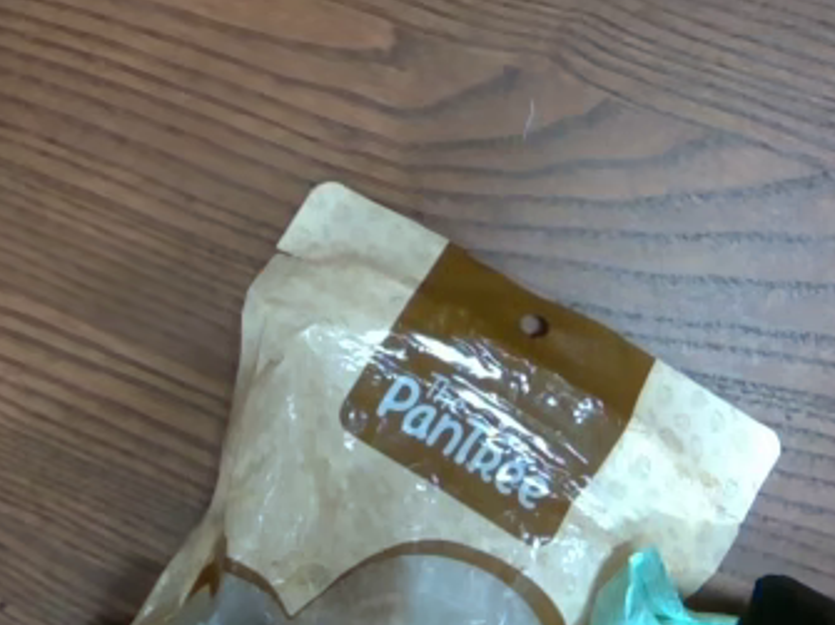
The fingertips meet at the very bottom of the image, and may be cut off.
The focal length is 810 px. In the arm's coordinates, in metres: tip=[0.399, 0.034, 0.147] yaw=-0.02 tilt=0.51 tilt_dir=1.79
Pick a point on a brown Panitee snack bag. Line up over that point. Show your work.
Brown Panitee snack bag: pixel (469, 449)
Where the gripper would land: (403, 467)
Offset right in the image ≈ 0.018 m
Offset up in the image ≈ 0.005 m
Image right, in the arm's axes = (cos(yaw), sin(yaw)) = (cos(-0.02), sin(-0.02)) = (1.000, -0.020)
Image up, in the arm's axes = (-sin(yaw), cos(yaw)) = (0.020, 1.000)
Move = offset right × image right + offset up × image up = 0.018 × (1.000, -0.020) + 0.005 × (0.020, 1.000) = (0.018, 0.005) m
New position = tip + move = (0.399, 0.034) + (0.018, 0.005) = (0.417, 0.039) m
Distance to move = √(0.018² + 0.005²) = 0.019 m
Lined up before the move (within 0.02 m)? 0.019 < 0.02, so yes
